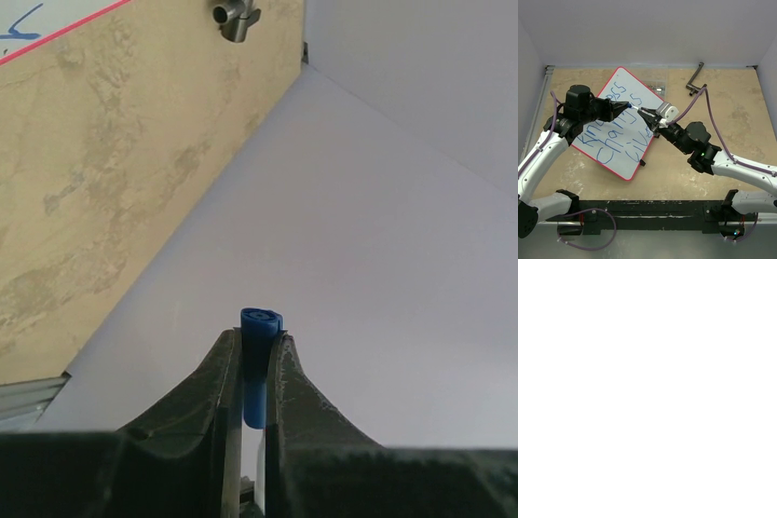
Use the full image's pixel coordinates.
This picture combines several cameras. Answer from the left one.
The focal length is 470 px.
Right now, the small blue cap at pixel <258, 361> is 1.9 cm from the gripper tips.
